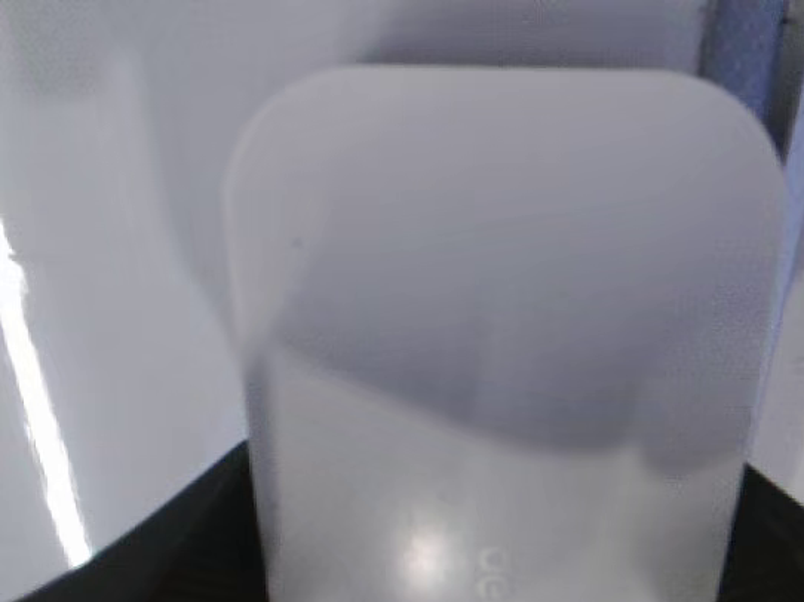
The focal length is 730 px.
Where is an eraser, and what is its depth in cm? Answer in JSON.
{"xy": [505, 297], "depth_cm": 8.8}
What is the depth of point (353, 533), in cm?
10.2
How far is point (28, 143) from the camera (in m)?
0.111
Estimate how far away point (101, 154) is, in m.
0.112
